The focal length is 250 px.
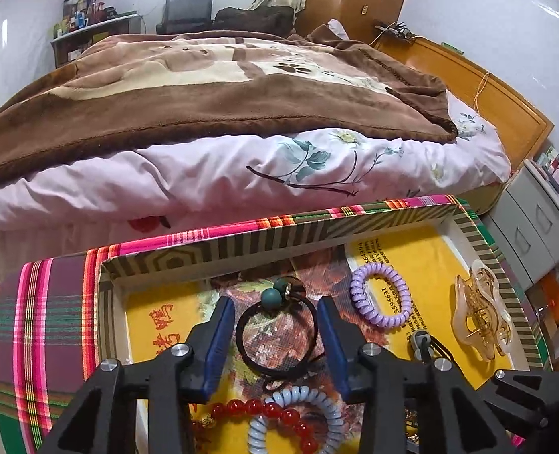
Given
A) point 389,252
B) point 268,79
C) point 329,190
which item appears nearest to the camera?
point 389,252

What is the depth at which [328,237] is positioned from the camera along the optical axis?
17.7 cm

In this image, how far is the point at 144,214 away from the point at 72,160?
0.155m

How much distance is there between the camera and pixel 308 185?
14.57 inches

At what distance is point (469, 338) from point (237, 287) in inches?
7.59

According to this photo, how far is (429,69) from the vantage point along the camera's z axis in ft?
3.803

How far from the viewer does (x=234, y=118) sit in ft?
1.276

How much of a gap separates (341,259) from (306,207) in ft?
0.682

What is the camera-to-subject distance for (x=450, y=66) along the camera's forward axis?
101.5cm

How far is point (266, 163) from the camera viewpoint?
1.130ft

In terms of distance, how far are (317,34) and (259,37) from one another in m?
0.427

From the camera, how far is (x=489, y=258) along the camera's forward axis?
7.33 inches

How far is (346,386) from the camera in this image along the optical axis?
6.4 cm

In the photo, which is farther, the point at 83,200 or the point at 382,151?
the point at 382,151

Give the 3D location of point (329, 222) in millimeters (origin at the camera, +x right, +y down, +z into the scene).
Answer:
(34, -3, 167)

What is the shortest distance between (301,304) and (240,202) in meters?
0.221

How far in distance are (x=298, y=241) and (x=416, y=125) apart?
0.698 m

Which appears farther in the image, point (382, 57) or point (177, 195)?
point (382, 57)

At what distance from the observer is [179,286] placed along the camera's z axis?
0.147 m

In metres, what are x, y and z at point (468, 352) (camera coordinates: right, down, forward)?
(0.165, 0.105, 0.145)

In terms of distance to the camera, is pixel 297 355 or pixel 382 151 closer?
pixel 297 355

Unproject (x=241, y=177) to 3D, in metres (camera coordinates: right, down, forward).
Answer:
(-0.053, -0.069, 0.333)

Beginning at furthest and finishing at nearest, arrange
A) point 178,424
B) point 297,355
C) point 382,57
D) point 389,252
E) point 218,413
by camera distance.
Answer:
point 382,57 → point 389,252 → point 297,355 → point 218,413 → point 178,424
